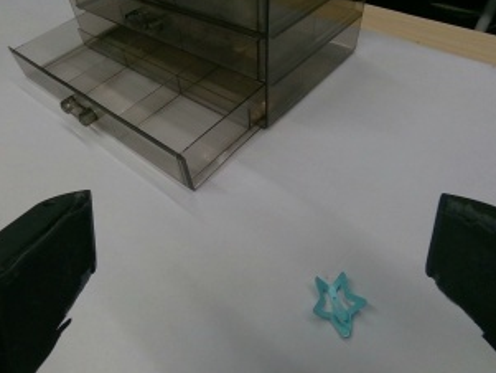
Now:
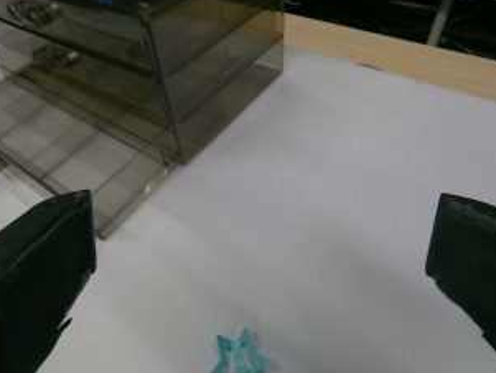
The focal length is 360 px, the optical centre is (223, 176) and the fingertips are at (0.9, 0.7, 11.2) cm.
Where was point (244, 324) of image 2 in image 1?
[339, 270]
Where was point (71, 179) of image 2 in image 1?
[157, 135]
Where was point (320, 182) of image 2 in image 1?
[398, 153]
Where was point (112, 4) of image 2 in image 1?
out of view
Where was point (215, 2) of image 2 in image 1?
out of view
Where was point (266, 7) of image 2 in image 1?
out of view
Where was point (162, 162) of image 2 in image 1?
[246, 125]
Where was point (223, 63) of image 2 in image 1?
[310, 34]
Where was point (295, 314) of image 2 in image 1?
[387, 265]
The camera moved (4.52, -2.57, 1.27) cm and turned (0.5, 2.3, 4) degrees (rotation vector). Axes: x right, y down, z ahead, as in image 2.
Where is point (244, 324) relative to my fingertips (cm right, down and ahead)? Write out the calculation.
Match in image 1: (339, 270)
Lens distortion: small
Without the rotation = (339, 270) rotated by (-0.5, -2.3, -4) degrees = (330, 264)
Shift in x = 330 - 244 = 86 px
Pixels from centre = 330 - 223 = 107 px
Depth = (focal length * move right - pixels from centre * move ahead) / shift = (360 * 4.52 - 107 * 1.27) / 86 = (1627.2 - 135.89) / 86 = 1491.31 / 86 = 17.3 cm
Right of the camera = (x - centre x) * depth / focal length = (244 - 223) * 17.3 / 360 = 1.0 cm
Down from the camera = (y - centre y) * depth / focal length = (324 - 176) * 17.3 / 360 = 7.1 cm
Offset = (right, down, depth) - fingertips = (1.0, 7.1, 17.3) - (0.9, 0.7, 11.2) = (0.1, 6.4, 6.1) cm
Between the fingers? no
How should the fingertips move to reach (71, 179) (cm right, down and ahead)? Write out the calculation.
Match in image 1: (157, 135)
Lens distortion: small
Without the rotation = (157, 135) rotated by (-0.5, -2.3, -4) degrees = (139, 143)
Shift in x = 139 - 71 = 68 px
Pixels from centre = 139 - 223 = -84 px
Depth = (focal length * move right - pixels from centre * move ahead) / shift = (360 * 4.52 - (-84) * 1.27) / 68 = (1627.2 - (-106.68)) / 68 = 1733.88 / 68 = 25.5 cm
Right of the camera = (x - centre x) * depth / focal length = (71 - 223) * 25.5 / 360 = -10.8 cm
Down from the camera = (y - centre y) * depth / focal length = (179 - 176) * 25.5 / 360 = 0.2 cm
Offset = (right, down, depth) - fingertips = (-10.8, 0.2, 25.5) - (0.9, 0.7, 11.2) = (-11.7, -0.5, 14.3) cm
Between the fingers? no
